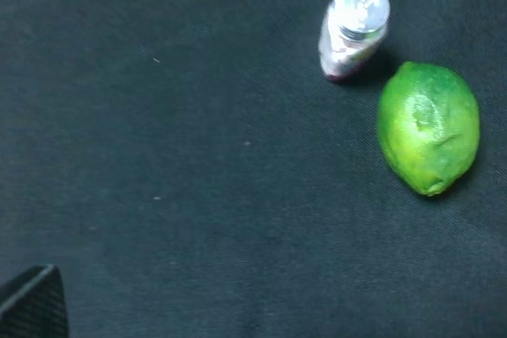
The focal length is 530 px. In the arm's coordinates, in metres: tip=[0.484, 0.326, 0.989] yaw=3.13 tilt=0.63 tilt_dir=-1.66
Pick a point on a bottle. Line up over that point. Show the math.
Bottle: pixel (354, 31)
Going straight down, the gripper lands at: (255, 293)
Error right in the image ≈ 0.052 m
Error up in the image ≈ 0.144 m
Image right, in the arm's axes = (cos(yaw), sin(yaw)) = (cos(3.13), sin(3.13)) = (-1.000, 0.012)
Image up, in the arm's axes = (-sin(yaw), cos(yaw)) = (-0.012, -1.000)
Move = error right · image right + error up · image up = 0.052 · (-1.000, 0.012) + 0.144 · (-0.012, -1.000) = (-0.054, -0.143) m
Goal = tip + move = (0.484, 0.326) + (-0.054, -0.143) = (0.430, 0.183) m
Distance to move = √((-0.054)² + (-0.143)²) = 0.153 m
Lined up before the move (within 0.02 m)? 0.153 ≥ 0.02, so no
